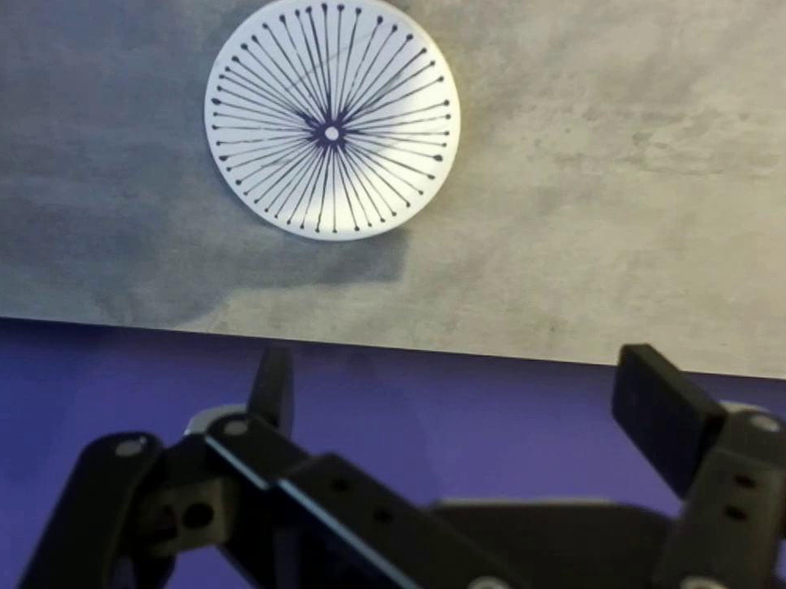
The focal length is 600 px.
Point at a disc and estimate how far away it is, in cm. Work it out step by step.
Location: (331, 180)
Edges: (204, 120), (460, 120)
Size in the image = 460 - 204 = 256 px
Actual size: about 10.4 cm
Depth = focal length * actual size / size in the image = 600 * 10.4 / 256 = 24.4 cm
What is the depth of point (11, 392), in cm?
32.8
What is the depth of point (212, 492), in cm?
11.3
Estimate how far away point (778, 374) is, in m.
0.317
